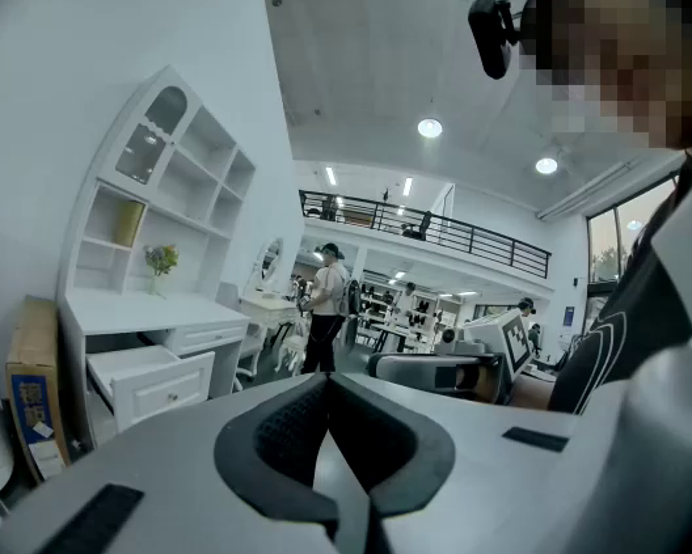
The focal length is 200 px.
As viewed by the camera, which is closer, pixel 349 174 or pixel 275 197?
pixel 275 197

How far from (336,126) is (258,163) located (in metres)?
4.268

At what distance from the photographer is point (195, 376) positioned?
58.3cm

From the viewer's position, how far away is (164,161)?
2.304 ft

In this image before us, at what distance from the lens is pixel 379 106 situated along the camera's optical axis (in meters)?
3.932

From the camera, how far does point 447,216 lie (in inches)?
211.37

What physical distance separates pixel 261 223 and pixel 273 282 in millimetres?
905

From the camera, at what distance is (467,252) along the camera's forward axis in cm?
489.6

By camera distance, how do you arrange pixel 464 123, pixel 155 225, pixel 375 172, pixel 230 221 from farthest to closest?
pixel 375 172 → pixel 464 123 → pixel 230 221 → pixel 155 225

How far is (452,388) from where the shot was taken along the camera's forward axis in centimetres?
16.0

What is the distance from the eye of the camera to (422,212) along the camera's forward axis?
17.140 feet

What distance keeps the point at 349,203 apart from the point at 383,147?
183.9cm

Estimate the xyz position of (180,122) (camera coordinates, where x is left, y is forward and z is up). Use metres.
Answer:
(0.873, 0.691, 0.854)

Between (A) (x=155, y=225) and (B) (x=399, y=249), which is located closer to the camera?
(A) (x=155, y=225)

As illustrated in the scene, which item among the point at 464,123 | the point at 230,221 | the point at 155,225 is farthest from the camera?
the point at 464,123

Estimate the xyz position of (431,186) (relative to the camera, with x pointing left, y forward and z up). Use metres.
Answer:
(-2.741, 5.767, 2.840)

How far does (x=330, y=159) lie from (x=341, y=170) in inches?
40.93

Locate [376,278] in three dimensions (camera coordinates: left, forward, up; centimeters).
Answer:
(-92.9, 593.9, -3.9)

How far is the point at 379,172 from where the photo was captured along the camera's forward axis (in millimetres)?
5850

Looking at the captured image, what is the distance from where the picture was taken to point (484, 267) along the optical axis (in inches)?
190.89

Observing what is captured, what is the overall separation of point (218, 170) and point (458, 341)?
1.634 metres

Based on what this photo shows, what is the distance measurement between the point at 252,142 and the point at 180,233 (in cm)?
113.3

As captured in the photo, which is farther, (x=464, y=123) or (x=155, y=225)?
(x=464, y=123)
